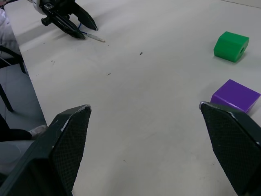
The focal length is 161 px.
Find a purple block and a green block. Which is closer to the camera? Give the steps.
Purple block: at (235, 95), depth ≈ 13.9 cm
Green block: at (230, 46), depth ≈ 19.0 cm
Comparison: 13.9 < 19.0
Closer: purple block
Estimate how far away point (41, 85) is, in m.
0.24
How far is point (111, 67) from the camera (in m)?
0.24
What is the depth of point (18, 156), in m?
0.34
